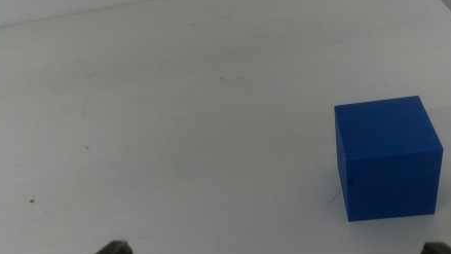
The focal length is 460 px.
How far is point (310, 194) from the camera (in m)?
0.303
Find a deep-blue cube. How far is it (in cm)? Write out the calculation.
Position in the image: (388, 142)
Edges: (384, 100), (396, 216)
Size in the image = sqrt((396 - 384)**2 + (216 - 100)**2) = 117 px
True size ~ 6.9 cm
Distance from the camera = focal length * true size / size in the image = 460 * 6.9 / 117 = 27.1 cm
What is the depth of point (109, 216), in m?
0.316
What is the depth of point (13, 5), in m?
0.607
